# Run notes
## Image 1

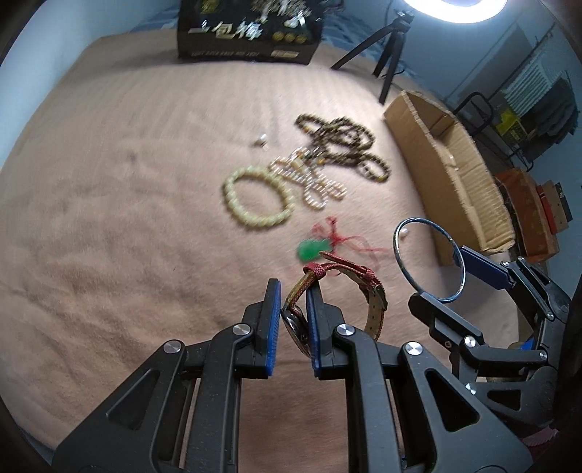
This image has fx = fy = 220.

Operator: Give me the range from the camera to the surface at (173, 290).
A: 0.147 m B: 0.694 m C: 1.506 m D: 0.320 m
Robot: A
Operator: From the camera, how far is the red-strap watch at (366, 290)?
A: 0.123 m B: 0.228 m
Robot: A
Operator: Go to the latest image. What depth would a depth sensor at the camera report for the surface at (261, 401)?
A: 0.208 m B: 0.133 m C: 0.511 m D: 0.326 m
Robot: B
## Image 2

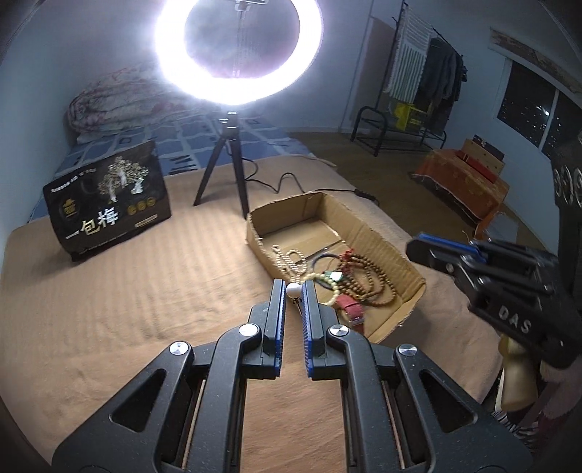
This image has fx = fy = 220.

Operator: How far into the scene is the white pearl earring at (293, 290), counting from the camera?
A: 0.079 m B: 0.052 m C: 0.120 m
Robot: C
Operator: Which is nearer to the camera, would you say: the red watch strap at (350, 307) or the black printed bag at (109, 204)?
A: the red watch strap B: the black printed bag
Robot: A
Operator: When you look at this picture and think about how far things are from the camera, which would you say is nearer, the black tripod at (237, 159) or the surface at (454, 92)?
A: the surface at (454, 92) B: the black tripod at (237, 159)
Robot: B
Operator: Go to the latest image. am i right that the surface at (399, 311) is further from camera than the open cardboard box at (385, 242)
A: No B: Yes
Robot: A
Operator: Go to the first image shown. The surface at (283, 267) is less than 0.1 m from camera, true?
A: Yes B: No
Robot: B
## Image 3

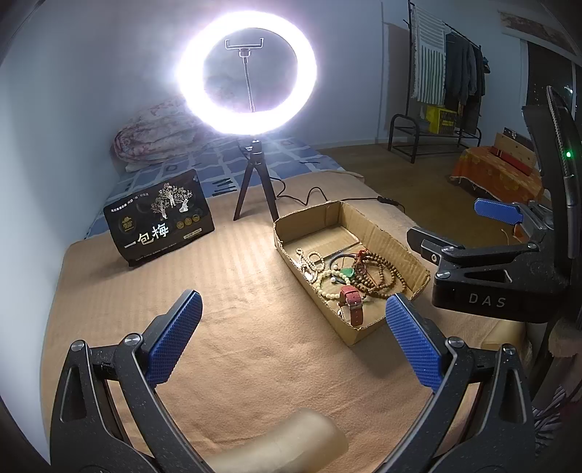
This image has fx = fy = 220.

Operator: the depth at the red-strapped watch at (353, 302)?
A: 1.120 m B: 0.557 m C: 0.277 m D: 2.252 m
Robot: C
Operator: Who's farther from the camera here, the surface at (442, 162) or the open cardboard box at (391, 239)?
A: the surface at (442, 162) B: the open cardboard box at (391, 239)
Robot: A
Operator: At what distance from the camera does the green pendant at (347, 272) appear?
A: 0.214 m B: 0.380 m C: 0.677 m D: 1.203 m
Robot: B
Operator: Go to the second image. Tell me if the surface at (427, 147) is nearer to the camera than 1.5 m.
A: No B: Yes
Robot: A
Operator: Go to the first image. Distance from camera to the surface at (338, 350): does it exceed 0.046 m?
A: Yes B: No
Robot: A
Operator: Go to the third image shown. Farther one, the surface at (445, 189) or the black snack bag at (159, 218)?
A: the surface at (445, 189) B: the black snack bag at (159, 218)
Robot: A
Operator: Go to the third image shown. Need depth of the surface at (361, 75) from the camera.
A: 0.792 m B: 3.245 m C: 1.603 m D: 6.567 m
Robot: C
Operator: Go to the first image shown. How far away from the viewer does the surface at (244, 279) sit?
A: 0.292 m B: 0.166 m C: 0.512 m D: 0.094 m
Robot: B
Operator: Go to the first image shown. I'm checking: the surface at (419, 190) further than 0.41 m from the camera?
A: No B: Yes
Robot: A
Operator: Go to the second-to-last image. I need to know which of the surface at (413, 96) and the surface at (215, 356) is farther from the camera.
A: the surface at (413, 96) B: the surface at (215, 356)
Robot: A
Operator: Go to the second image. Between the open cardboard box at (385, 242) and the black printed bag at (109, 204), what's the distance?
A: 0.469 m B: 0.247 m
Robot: A
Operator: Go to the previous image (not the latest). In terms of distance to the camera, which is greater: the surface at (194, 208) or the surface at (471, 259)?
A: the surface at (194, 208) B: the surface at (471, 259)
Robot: A
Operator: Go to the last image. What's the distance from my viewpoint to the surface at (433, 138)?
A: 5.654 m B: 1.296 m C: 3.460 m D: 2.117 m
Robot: D
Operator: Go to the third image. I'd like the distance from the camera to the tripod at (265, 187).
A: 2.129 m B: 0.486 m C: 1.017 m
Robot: B
